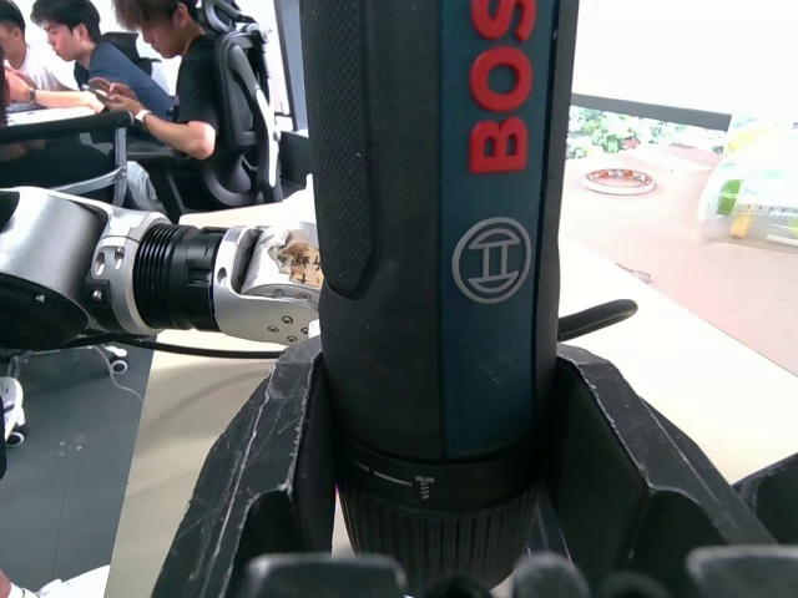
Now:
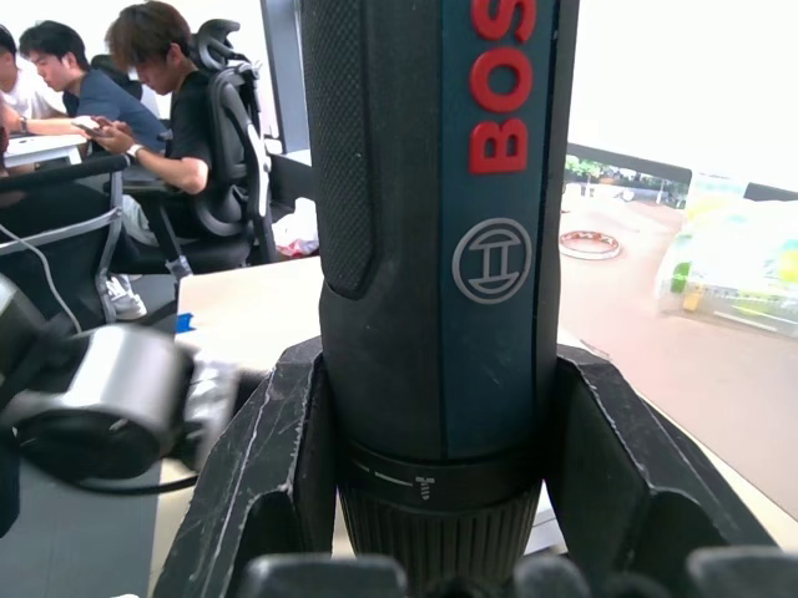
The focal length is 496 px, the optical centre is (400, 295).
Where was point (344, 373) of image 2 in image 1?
on the gripper
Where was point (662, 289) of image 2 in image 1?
[705, 219]
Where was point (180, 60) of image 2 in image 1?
[186, 21]
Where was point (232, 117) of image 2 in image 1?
[240, 81]
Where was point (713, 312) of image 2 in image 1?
[766, 236]
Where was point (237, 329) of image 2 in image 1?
hidden
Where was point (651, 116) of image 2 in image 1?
[684, 58]
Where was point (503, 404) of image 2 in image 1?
on the gripper
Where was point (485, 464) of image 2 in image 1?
on the gripper
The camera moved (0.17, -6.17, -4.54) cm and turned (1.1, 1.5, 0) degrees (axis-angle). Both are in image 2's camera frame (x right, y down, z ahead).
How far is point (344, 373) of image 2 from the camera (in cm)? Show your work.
In image 1: it moves with the camera, so can't triangulate
Depth ~ 7.2 cm
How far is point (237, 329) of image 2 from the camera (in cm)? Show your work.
In image 1: hidden, so can't triangulate
Depth ~ 51.7 cm
